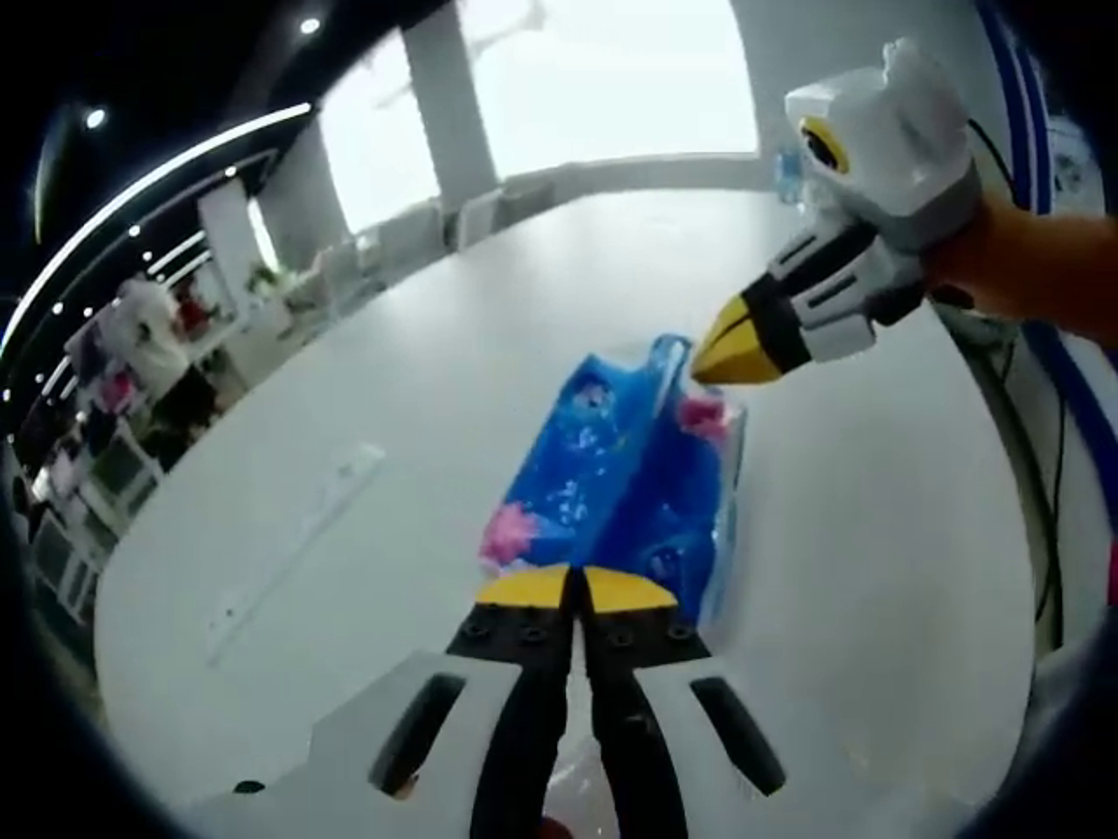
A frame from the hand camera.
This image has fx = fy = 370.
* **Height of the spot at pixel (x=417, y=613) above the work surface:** 0.0 cm
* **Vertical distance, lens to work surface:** 19.9 cm
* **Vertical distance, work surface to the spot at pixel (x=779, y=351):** 11.1 cm
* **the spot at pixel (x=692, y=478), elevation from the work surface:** 6.9 cm
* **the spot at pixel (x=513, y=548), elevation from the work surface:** 7.6 cm
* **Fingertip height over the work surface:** 8.4 cm
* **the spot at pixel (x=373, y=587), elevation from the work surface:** 0.0 cm
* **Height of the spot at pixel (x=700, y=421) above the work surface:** 6.9 cm
